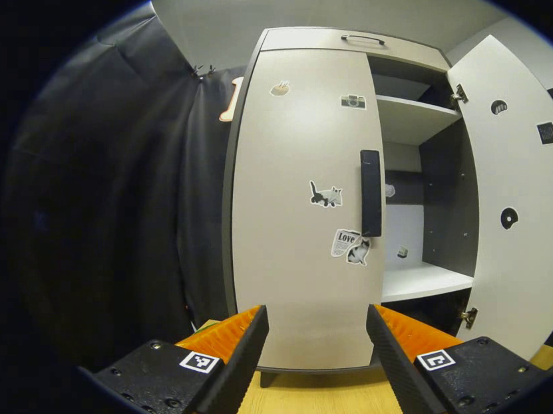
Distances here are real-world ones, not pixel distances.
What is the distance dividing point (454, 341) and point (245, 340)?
0.369ft

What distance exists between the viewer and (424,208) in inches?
22.12

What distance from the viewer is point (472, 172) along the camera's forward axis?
12.36 inches

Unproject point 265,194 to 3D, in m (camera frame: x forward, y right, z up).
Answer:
(0.334, -0.018, 0.022)

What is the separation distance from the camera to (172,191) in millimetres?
774

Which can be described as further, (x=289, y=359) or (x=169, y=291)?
(x=169, y=291)

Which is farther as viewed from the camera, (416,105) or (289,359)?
(416,105)

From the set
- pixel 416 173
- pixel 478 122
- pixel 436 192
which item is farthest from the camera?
pixel 416 173

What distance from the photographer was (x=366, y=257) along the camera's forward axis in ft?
0.993

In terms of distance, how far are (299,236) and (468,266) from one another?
40.0cm

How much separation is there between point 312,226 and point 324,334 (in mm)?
216

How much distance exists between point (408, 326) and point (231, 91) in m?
1.029

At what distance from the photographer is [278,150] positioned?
1.105 feet

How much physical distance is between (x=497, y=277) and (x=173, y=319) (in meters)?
1.007

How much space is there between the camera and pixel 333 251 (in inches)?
12.29

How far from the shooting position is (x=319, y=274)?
31.2 centimetres

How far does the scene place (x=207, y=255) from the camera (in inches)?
30.95

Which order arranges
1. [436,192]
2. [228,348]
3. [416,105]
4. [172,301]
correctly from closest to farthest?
[228,348]
[416,105]
[436,192]
[172,301]

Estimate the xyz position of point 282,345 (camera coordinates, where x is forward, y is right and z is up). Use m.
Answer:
(0.311, -0.004, -0.278)

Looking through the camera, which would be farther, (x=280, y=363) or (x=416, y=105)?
(x=416, y=105)

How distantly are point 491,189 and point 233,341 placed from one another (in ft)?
1.532

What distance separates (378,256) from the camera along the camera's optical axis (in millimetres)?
299

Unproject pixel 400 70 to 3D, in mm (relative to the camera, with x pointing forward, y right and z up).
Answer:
(376, 288, 415)
